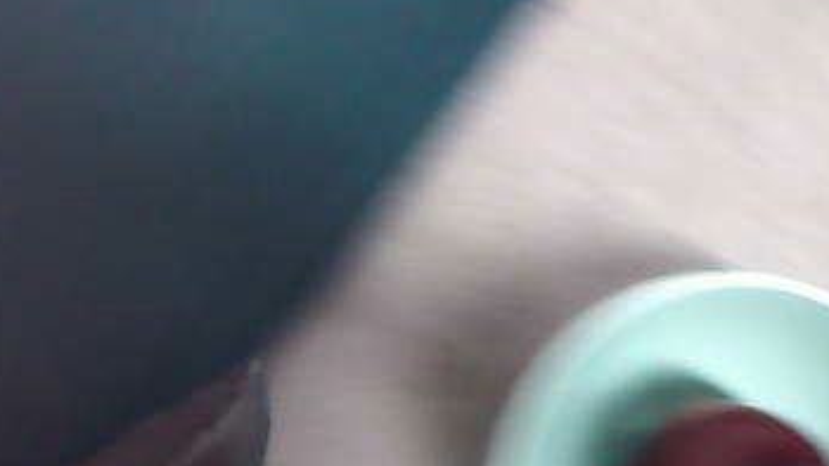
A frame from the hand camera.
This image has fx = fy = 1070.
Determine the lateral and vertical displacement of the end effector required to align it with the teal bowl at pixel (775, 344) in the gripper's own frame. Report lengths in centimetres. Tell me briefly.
Move 5.8 cm to the right and 9.5 cm down.

